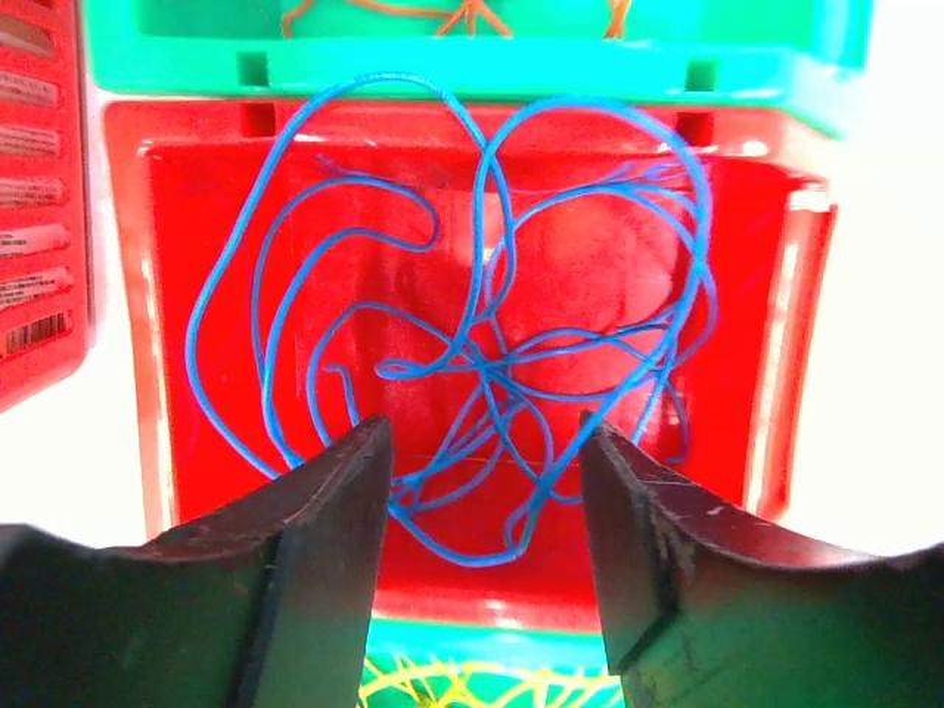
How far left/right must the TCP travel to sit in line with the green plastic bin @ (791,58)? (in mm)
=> right by 58 millimeters
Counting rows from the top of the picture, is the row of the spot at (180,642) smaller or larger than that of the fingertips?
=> larger
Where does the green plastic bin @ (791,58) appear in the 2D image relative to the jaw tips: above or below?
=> above
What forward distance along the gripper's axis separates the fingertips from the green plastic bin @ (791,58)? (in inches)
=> 1.3 inches
